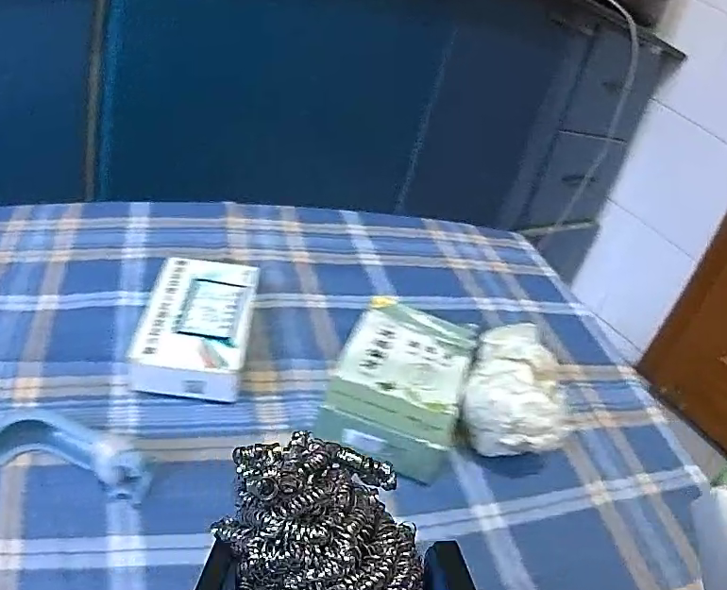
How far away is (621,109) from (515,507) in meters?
1.169

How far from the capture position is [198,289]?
28.4 cm

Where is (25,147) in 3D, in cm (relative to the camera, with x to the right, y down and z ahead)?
(-31.1, -15.2, 47.3)

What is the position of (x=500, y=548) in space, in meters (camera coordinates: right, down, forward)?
(0.058, 0.103, 0.220)

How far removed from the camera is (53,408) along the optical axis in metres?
0.224

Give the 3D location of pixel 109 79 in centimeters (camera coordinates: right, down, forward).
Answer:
(-23.4, -21.4, 49.2)

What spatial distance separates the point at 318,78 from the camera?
0.655 m

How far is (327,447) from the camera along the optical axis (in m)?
0.112

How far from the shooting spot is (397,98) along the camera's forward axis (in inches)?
29.68

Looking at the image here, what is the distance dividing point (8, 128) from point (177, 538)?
1.451ft

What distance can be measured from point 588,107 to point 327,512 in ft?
3.793

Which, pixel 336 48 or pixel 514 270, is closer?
pixel 514 270

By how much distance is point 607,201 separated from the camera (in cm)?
139.3

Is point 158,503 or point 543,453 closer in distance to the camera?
point 158,503

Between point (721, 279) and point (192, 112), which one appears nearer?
point (192, 112)

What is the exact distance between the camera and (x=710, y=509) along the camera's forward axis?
0.151m

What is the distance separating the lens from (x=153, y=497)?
0.202 metres

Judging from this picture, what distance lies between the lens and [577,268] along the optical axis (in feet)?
4.864

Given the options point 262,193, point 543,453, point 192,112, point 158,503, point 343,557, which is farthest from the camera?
point 262,193

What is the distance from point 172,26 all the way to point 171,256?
299mm

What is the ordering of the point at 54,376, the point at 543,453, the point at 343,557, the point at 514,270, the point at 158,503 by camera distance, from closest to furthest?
the point at 343,557 < the point at 158,503 < the point at 54,376 < the point at 543,453 < the point at 514,270

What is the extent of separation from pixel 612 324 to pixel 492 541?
1384 mm

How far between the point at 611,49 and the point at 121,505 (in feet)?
3.708
